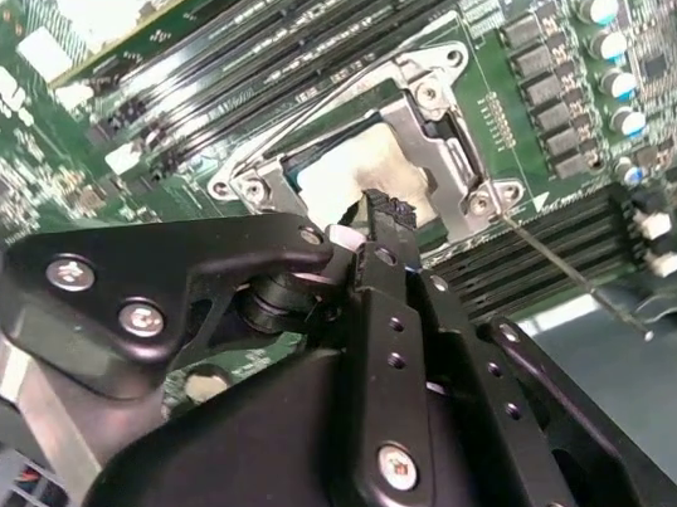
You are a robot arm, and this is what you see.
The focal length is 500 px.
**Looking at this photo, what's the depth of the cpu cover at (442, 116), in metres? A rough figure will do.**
0.17

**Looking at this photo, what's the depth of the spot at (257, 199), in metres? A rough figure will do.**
0.18

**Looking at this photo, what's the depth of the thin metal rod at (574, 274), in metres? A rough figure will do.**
0.21

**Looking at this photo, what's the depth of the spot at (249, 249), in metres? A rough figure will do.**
0.10

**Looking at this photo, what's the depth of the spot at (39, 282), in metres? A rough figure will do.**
0.06

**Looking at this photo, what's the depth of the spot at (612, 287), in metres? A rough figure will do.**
0.21

